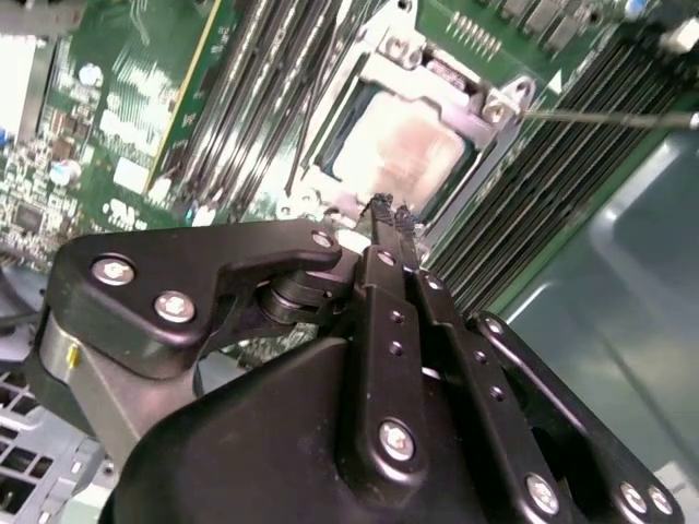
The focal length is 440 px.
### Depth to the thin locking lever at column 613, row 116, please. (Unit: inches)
6.7 inches

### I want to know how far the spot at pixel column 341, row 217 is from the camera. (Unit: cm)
19.1 centimeters

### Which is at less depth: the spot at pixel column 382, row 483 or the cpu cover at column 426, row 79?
the spot at pixel column 382, row 483

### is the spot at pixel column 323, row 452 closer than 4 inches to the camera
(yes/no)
yes

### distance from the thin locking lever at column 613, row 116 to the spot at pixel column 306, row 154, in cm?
12.4 centimeters

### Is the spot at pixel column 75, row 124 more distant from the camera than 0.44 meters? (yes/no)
no

